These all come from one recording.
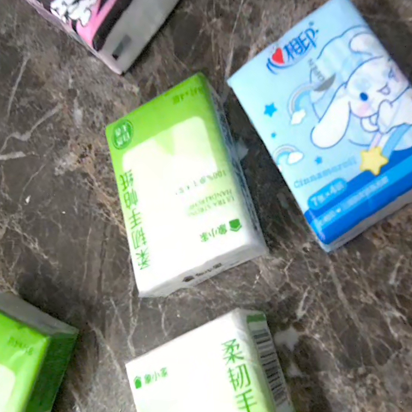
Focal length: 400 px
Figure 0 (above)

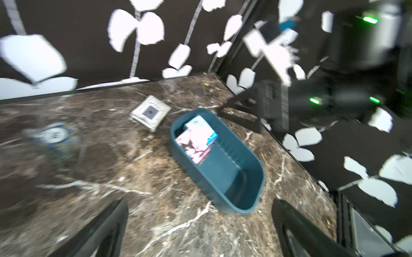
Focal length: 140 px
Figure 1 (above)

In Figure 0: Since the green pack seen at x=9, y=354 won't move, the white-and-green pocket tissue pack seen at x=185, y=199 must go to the left in the image to meet it.
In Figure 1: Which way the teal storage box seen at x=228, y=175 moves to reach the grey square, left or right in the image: left.
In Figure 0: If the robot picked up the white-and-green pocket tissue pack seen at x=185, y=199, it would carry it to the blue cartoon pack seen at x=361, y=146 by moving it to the right in the frame.
